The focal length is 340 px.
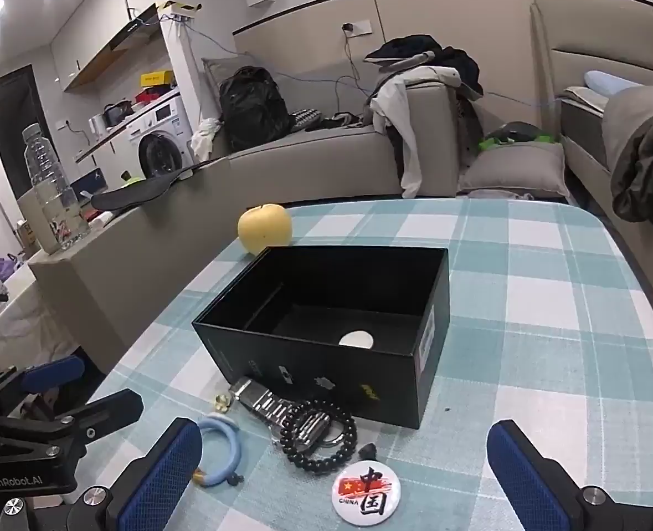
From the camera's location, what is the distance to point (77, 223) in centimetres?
44.2

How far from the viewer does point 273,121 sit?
64.80 inches

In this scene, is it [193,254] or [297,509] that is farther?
[193,254]

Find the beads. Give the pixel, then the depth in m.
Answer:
(318,438), 0.203 m

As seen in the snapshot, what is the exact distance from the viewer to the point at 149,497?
0.063 metres

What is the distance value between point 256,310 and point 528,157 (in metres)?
1.400

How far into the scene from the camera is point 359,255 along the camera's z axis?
29.2cm

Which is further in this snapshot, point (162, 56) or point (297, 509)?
point (162, 56)

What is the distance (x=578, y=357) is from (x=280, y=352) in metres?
0.232

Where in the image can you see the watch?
(276, 407)

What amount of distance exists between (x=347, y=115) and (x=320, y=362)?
1.576m

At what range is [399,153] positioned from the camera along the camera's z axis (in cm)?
131.3

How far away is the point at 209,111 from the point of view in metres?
1.888

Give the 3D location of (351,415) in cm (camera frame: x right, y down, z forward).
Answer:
(1.7, 10.7, 22.6)

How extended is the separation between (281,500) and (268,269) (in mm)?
210

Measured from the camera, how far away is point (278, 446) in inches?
8.57

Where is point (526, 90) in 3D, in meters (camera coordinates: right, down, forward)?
(1.064, -1.028, 1.474)

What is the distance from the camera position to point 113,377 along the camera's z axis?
0.332m

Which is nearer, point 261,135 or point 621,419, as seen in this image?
point 621,419
